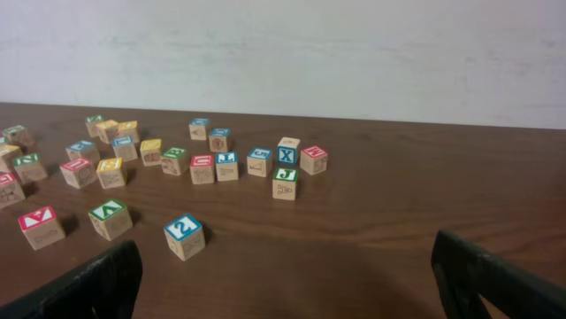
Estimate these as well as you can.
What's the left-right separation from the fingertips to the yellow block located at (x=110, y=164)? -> 23.7 centimeters to the left.
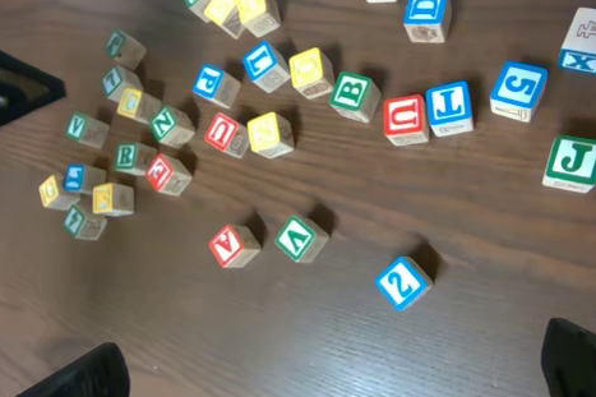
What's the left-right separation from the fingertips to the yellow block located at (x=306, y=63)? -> 1.5 centimeters to the left.
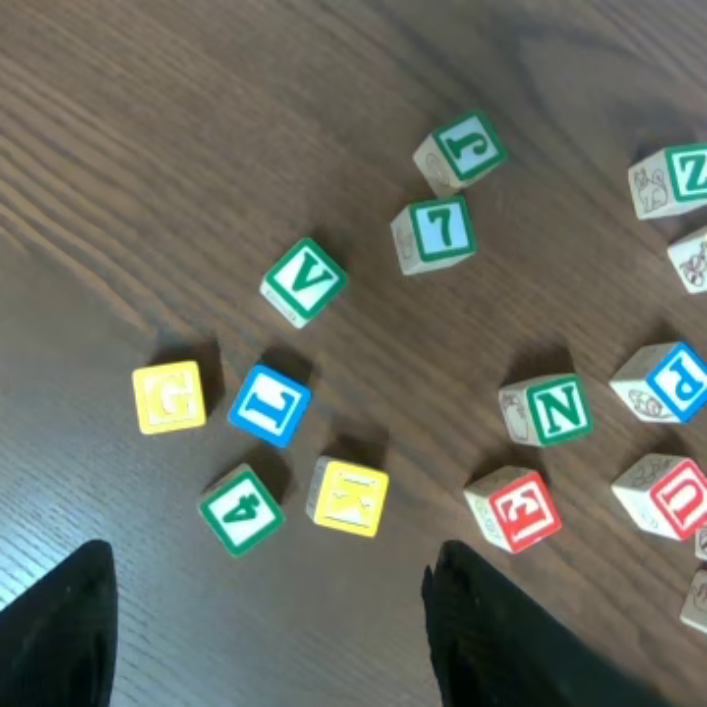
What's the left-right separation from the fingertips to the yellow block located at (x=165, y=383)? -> 4.6 centimeters to the left.
